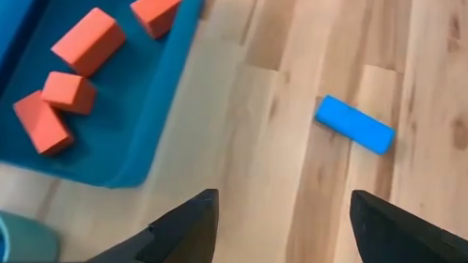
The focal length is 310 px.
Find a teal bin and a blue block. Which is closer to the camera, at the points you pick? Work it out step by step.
Teal bin: pixel (29, 239), depth ≈ 22.2 cm
Blue block: pixel (351, 122), depth ≈ 29.4 cm
Depths: 22.2 < 29.4
Closer to the camera: teal bin
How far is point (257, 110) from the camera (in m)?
0.310
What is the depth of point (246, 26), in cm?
33.7
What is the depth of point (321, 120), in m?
0.300
